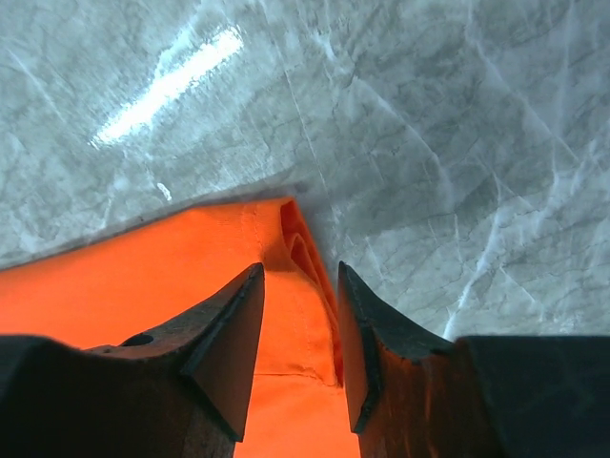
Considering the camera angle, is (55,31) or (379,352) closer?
(379,352)

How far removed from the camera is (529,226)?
153 mm

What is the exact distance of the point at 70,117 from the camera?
15.2cm

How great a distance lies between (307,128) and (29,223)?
0.490 ft

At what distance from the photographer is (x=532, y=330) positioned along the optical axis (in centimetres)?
18.1

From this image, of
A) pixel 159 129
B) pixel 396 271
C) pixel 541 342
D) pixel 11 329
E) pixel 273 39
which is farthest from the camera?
pixel 11 329

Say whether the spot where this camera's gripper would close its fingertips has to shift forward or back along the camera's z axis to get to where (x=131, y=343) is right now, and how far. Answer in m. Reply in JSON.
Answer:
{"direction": "back", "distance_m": 0.075}

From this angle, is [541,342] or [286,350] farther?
[286,350]

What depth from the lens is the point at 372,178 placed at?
15.0cm

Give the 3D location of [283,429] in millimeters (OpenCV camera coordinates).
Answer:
(-18, 123, 226)

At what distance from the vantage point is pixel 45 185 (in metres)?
0.171

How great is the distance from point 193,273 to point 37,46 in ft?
0.357

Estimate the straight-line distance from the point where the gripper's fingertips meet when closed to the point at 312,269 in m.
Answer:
0.017

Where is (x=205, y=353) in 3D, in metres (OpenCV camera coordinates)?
(-0.021, 0.025, 0.073)

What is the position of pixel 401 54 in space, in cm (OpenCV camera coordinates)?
(3.0, -5.8, 12.5)

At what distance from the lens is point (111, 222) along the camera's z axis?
6.98 inches

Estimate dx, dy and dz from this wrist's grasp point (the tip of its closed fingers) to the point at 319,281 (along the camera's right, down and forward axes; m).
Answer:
(0.009, 0.006, 0.021)

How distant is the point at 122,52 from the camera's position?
136 millimetres

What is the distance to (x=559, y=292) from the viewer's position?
168 mm

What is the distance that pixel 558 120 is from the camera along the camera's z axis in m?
0.130

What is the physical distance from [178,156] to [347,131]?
0.231 feet

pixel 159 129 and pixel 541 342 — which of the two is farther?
pixel 159 129

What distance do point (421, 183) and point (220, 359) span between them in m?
0.102

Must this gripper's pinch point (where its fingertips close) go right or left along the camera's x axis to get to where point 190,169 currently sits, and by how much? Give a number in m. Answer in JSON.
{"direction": "left", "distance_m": 0.046}

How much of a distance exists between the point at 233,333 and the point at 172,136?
9.0 cm

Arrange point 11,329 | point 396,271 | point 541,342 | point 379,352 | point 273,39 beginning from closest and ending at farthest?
point 541,342, point 379,352, point 273,39, point 396,271, point 11,329
